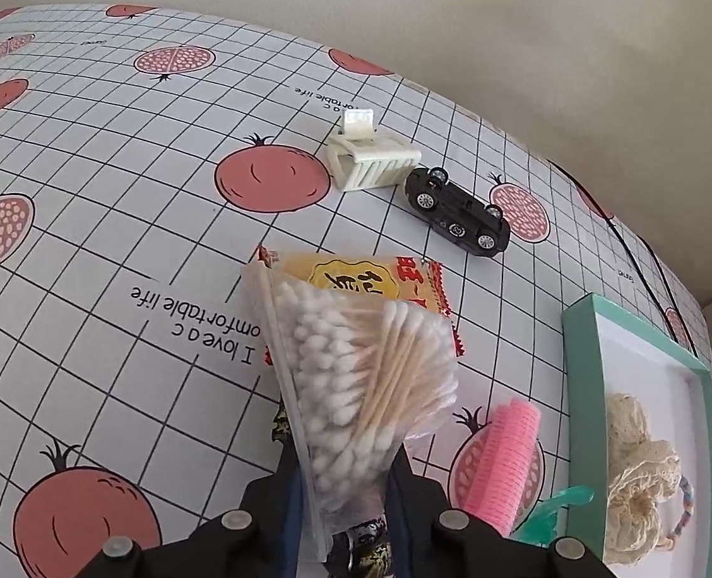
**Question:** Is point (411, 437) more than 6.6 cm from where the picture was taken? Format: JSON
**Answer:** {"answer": true}

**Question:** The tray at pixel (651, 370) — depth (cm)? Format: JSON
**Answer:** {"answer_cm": 27.0}

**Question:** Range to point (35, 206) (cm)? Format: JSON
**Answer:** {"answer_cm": 16.8}

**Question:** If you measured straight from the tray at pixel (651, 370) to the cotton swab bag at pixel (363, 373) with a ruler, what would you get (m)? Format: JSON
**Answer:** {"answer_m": 0.310}

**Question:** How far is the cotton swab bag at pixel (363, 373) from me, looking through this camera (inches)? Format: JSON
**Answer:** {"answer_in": 4.5}

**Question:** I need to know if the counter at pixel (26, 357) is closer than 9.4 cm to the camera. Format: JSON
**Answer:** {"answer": false}

